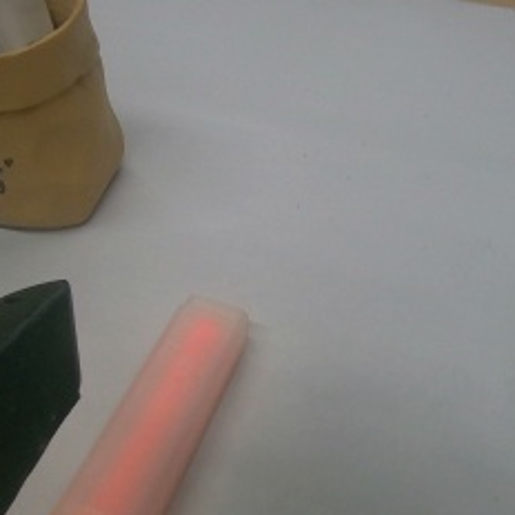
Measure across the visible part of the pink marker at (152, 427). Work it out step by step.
Physical span ≈ 2.6 cm
Opposite edges: (118, 406), (191, 451)
Span in pixels = √((191 − 118)² + (451 − 406)²) = 86 px
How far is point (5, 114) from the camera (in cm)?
16.2
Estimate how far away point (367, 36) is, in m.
0.32
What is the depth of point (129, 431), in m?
0.14
